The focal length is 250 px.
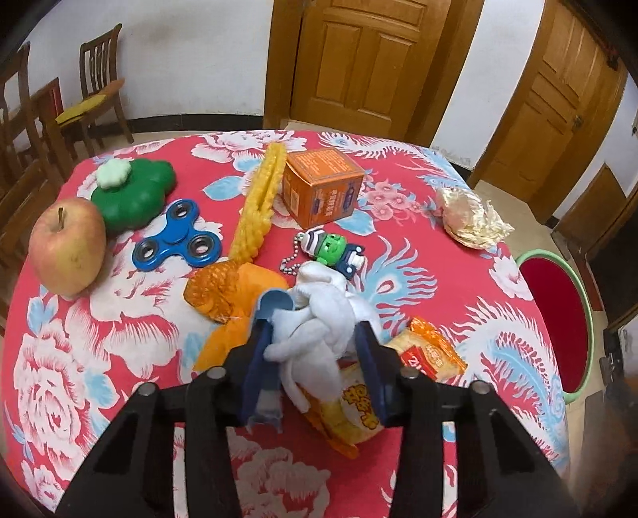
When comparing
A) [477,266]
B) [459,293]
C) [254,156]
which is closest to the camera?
[459,293]

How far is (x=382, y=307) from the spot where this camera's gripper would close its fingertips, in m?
0.054

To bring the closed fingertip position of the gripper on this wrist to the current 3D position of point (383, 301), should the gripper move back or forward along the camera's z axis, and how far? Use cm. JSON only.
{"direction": "forward", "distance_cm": 3.2}

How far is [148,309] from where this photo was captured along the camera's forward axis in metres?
0.134

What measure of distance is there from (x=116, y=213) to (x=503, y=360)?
336mm

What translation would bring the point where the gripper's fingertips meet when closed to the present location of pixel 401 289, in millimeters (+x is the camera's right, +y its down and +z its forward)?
(62, -16, 40)

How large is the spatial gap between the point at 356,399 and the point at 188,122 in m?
1.729

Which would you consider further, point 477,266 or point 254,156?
point 254,156

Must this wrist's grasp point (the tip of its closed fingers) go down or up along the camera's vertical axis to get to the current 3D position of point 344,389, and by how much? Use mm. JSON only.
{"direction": "down", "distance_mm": 26}

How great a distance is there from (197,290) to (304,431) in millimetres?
98

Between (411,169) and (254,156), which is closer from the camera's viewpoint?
(254,156)

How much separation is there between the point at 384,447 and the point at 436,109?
144.0 centimetres

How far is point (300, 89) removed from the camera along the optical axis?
4.181ft

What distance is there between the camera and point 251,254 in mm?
148

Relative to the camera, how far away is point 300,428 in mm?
110

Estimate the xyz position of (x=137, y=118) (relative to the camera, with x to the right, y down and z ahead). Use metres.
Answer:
(-1.278, -1.040, 1.167)

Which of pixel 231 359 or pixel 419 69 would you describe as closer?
pixel 231 359

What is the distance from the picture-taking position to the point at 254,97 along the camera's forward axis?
1.121 metres

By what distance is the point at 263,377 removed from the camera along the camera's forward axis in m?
0.098

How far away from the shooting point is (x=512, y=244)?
1.134 m

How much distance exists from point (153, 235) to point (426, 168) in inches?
12.42

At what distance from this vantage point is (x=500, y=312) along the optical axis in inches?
6.63

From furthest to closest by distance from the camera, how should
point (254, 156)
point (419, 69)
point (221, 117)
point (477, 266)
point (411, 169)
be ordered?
point (221, 117), point (419, 69), point (411, 169), point (254, 156), point (477, 266)

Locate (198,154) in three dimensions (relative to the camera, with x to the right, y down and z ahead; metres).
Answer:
(-0.133, -0.123, 0.235)

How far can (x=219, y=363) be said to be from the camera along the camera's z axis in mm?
114

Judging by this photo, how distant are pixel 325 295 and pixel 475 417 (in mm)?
79

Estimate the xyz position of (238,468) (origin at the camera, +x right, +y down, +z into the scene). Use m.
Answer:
(-0.042, 0.109, 0.092)
